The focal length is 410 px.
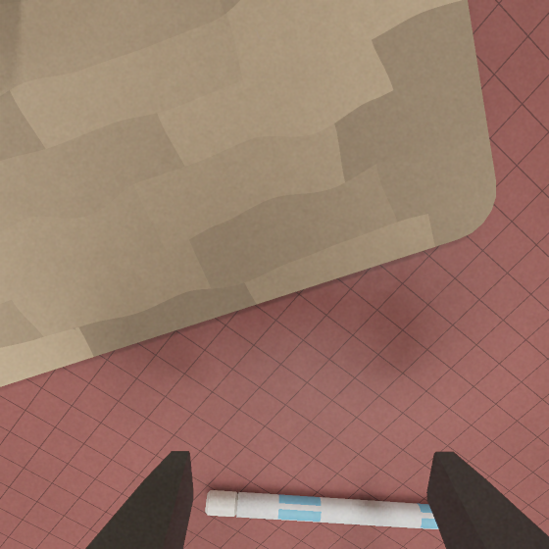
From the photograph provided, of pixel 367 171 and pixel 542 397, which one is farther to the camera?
pixel 542 397

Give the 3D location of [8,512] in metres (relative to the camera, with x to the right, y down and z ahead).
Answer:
(-0.107, 0.096, 0.163)

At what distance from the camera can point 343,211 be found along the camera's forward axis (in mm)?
123

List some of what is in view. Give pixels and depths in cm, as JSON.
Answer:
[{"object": "pen", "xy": [320, 510], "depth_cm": 15.6}]

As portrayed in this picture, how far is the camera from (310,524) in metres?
0.168

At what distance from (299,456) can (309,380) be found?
34 millimetres

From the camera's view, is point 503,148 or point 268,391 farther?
point 268,391

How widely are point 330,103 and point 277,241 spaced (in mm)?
42

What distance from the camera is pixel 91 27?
10.6cm

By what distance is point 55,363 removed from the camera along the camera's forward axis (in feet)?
0.454

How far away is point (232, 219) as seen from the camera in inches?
4.85

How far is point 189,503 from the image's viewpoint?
0.105m

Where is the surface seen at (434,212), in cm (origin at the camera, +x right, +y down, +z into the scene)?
(4.9, -1.9, 12.3)

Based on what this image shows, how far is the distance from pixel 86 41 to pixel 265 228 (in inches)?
2.71

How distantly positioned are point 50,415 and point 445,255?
150 mm

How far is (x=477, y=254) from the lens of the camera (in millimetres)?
131

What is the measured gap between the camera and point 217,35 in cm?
10.7

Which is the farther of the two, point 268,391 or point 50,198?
point 268,391
